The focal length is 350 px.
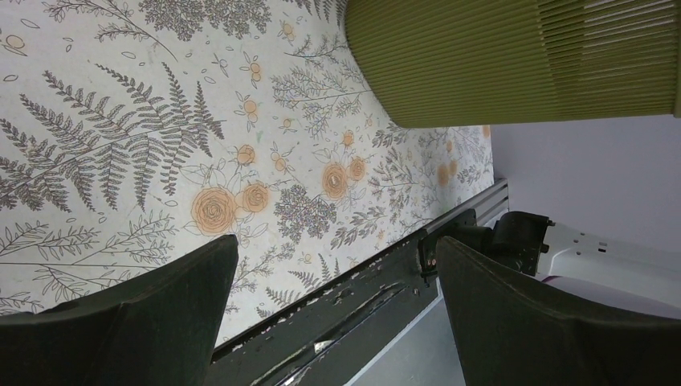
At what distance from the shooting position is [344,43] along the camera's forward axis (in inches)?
15.84

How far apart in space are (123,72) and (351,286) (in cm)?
31.2

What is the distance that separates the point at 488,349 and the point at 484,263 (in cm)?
2.4

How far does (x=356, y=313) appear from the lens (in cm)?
42.7

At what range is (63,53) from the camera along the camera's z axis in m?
0.215

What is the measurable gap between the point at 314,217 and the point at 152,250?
0.163 m

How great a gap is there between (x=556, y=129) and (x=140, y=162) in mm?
781

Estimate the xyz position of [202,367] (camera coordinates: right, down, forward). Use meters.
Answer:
(-0.046, 0.056, 0.112)

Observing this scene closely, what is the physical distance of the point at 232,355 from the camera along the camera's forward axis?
30.4cm

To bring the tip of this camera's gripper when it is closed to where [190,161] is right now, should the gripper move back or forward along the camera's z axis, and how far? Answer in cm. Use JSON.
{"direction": "forward", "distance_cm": 12.6}

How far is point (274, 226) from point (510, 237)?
346mm

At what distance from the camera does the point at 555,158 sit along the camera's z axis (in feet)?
2.439

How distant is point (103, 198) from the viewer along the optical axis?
0.762 feet

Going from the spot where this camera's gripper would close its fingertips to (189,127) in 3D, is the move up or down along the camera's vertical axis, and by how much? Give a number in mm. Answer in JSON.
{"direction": "up", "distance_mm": 74}

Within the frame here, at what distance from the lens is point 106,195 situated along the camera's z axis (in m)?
0.233

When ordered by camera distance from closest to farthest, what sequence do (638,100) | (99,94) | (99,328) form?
1. (99,328)
2. (99,94)
3. (638,100)

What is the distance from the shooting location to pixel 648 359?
5.0 cm

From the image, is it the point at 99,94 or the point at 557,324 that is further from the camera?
the point at 99,94

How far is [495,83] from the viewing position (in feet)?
1.061

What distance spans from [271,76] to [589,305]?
1.032ft

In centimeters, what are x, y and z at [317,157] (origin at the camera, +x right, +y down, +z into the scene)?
(-2.7, -4.3, 37.6)

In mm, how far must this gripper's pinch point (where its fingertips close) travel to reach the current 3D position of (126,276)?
182

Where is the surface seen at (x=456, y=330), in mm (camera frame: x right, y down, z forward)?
(41, 48, 122)

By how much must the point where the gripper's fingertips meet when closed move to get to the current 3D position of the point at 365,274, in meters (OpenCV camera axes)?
(0.032, 0.080, 0.289)

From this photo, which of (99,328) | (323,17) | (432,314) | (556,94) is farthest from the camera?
(432,314)

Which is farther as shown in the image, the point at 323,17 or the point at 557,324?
the point at 323,17
